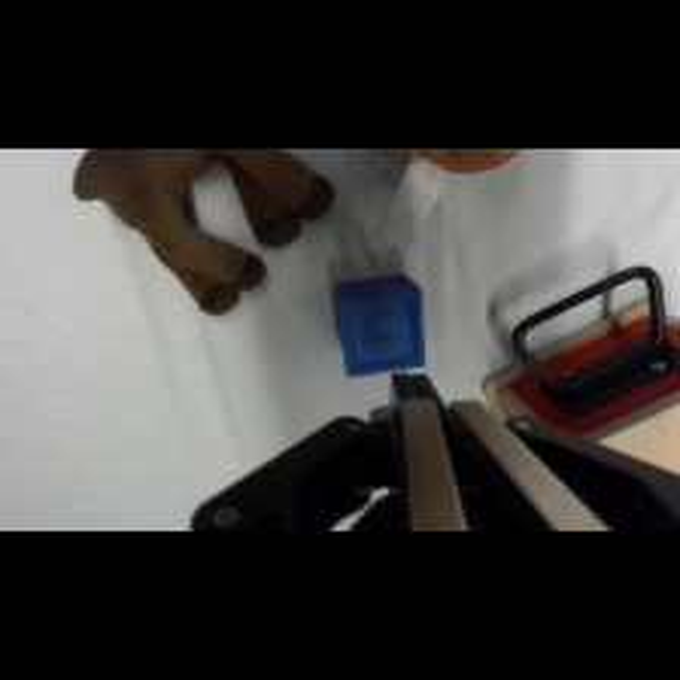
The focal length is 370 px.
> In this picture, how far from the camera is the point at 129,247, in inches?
~11 inches.
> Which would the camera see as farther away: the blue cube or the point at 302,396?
The point at 302,396.
